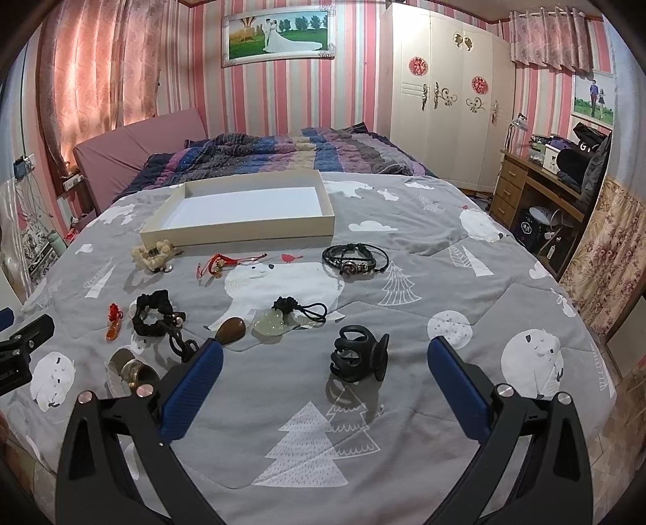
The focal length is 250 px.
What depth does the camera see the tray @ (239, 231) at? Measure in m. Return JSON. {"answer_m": 0.355}
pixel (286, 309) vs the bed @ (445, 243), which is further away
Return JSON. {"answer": "bed @ (445, 243)"}
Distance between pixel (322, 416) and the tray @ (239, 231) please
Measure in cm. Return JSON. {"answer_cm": 27.9}
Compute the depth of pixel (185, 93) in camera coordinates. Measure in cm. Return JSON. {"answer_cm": 215.1}
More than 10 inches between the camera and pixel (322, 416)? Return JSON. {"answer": false}
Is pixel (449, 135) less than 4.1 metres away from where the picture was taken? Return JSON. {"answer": true}
